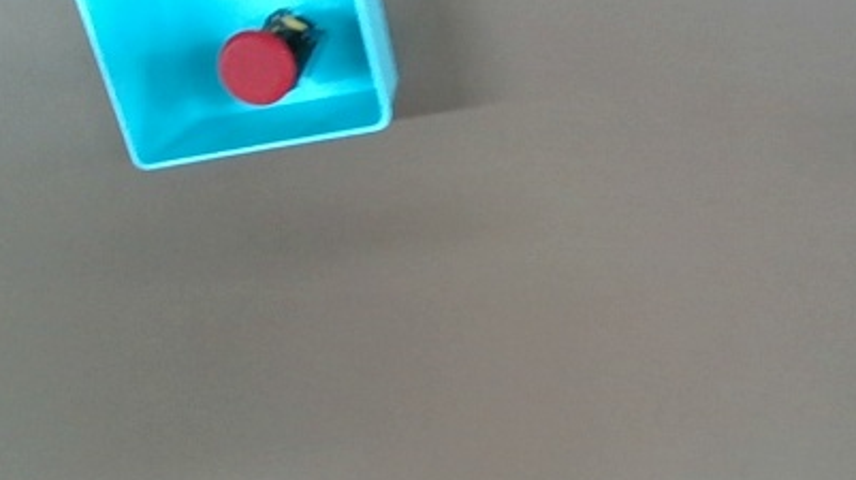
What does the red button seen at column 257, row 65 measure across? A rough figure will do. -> Approximately 38 mm.
